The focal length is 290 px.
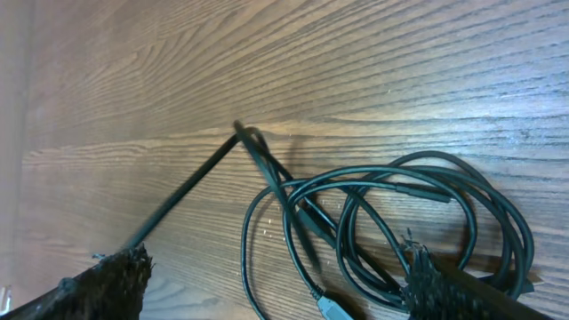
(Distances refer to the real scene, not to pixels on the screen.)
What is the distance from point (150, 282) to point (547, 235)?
14.38 inches

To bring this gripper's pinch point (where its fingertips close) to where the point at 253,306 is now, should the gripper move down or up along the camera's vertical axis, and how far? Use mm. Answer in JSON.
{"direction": "down", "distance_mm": 92}

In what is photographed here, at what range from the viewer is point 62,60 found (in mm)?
549

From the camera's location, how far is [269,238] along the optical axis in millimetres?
245

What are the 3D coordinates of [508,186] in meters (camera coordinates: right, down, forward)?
(0.125, 0.015, 0.157)

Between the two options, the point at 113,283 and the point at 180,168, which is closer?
the point at 113,283

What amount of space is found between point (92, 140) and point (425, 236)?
1.582 ft

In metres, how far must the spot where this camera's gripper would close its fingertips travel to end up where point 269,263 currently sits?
0.159

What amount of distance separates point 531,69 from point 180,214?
0.315 m

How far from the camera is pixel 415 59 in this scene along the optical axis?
7.44 inches

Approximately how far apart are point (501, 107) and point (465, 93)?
2.0 cm

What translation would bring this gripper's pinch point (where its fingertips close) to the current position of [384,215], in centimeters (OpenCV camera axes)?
(6.9, 0.4, 9.9)

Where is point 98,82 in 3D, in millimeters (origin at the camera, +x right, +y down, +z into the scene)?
(-292, -121, 454)

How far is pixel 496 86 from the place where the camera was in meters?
0.163

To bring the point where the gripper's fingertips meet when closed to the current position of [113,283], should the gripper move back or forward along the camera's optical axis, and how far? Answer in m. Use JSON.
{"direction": "back", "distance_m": 0.020}

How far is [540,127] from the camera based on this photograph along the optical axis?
0.151 m

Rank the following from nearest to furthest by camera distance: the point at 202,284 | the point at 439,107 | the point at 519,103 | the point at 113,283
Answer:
the point at 113,283
the point at 519,103
the point at 439,107
the point at 202,284

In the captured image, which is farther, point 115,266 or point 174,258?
point 174,258

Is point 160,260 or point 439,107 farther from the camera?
point 160,260

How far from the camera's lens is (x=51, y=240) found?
522 millimetres

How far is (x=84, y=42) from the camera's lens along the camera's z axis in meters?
0.498

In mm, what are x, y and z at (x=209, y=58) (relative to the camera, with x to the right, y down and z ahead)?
(-77, -107, 306)

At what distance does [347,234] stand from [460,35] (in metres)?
0.146

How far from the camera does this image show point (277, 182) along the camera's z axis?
0.225 m

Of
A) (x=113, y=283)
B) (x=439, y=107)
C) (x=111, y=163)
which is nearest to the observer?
(x=113, y=283)

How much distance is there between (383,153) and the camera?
0.646 ft

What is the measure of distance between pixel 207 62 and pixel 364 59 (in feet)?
0.566
